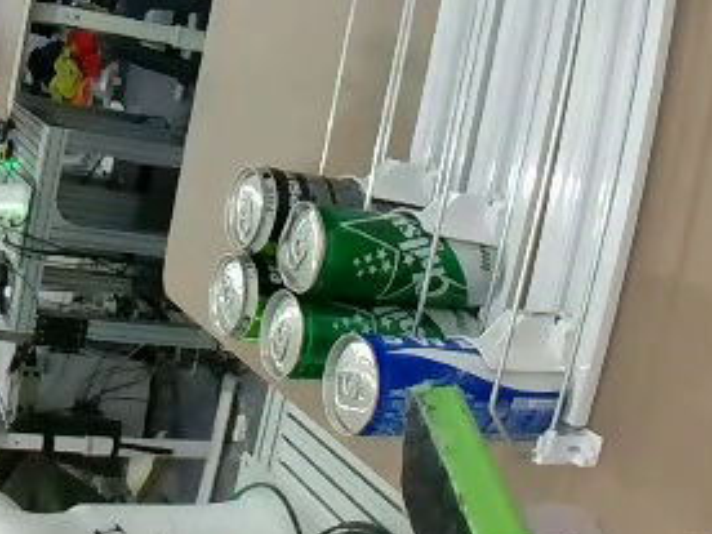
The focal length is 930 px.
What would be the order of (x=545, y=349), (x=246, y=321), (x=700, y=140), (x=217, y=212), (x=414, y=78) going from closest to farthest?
(x=700, y=140), (x=545, y=349), (x=246, y=321), (x=414, y=78), (x=217, y=212)

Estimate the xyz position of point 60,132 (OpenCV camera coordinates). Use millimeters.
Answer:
(-789, -357, 2418)

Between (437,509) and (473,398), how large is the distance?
1.190 ft

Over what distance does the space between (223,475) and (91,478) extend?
41.1 centimetres

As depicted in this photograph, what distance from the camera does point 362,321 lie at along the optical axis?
545mm

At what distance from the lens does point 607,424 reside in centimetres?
50.9

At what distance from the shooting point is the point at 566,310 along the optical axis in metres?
0.534

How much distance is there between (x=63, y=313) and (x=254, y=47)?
6.657 feet

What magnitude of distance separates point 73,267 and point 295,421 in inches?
77.21

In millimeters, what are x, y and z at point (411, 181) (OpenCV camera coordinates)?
(39, -59, 658)

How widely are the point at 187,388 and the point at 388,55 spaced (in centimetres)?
253.2

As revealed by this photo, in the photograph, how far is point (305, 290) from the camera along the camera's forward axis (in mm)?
519

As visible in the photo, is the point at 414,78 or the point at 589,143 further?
the point at 414,78

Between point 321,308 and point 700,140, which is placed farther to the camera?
point 321,308

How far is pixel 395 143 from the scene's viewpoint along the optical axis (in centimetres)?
71.4

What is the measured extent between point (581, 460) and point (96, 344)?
2.564 m

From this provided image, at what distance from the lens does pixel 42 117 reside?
8.311ft

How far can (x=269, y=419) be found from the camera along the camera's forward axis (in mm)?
1131

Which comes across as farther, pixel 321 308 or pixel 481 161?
pixel 481 161

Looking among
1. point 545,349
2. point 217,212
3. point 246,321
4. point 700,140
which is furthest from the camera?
point 217,212

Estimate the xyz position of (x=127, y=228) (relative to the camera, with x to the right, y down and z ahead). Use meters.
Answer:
(-0.710, -0.117, 2.874)

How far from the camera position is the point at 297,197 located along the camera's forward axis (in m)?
0.578

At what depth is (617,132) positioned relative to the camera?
0.513 metres
